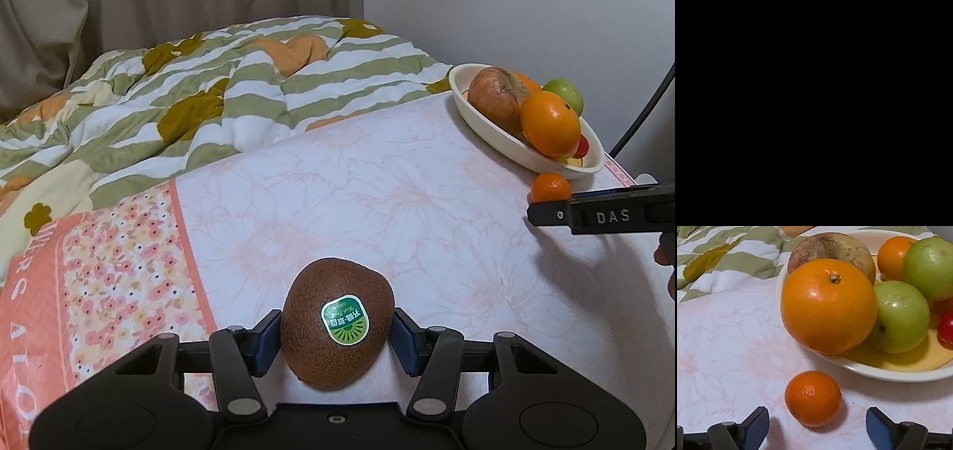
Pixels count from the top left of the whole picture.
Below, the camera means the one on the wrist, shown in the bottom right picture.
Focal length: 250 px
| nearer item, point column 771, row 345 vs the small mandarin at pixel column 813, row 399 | The small mandarin at pixel column 813, row 399. |
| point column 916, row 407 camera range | 16 cm. |
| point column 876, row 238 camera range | 27 cm. |
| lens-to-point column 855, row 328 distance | 14 cm. |
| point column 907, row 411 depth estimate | 16 cm. |
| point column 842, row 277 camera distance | 13 cm. |
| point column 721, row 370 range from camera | 20 cm. |
